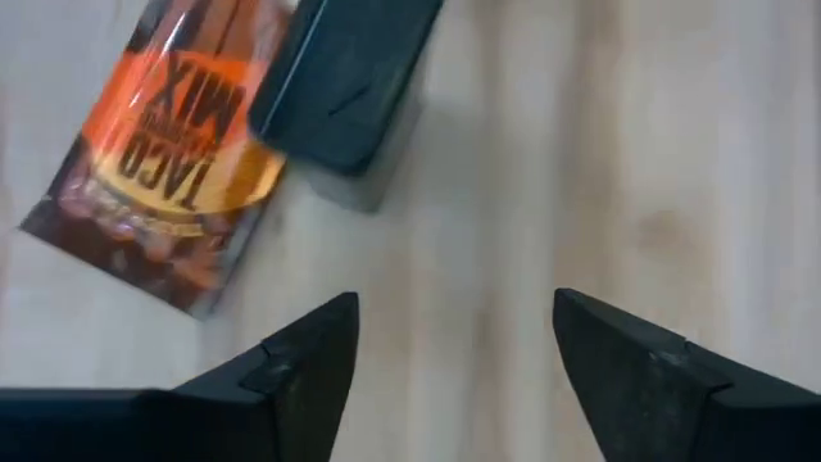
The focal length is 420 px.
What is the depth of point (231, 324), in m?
0.173
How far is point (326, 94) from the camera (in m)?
0.094
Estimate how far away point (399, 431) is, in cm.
17.5
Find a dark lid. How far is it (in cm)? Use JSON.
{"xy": [340, 72], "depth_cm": 9.4}
